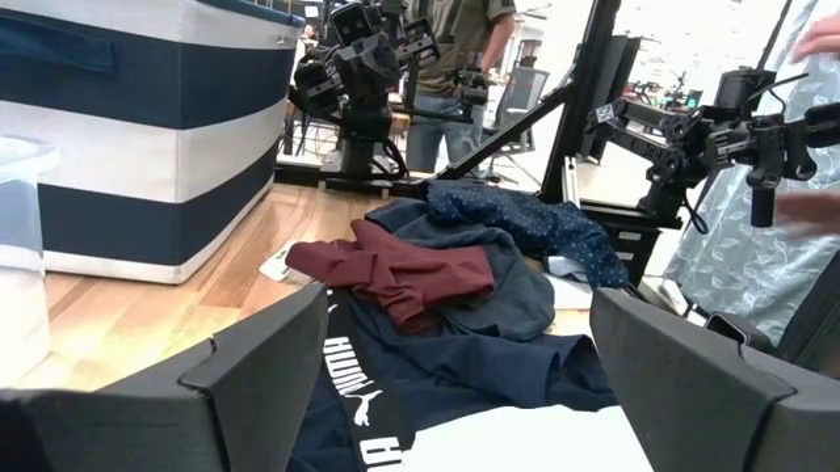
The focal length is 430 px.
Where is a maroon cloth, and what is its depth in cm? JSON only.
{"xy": [412, 275], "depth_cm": 44.2}
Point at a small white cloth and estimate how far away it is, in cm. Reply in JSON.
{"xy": [467, 438], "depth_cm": 26.8}
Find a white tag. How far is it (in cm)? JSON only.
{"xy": [276, 269], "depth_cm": 50.0}
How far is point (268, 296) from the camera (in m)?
0.450
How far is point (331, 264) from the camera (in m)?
0.451
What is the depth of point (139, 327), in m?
0.365
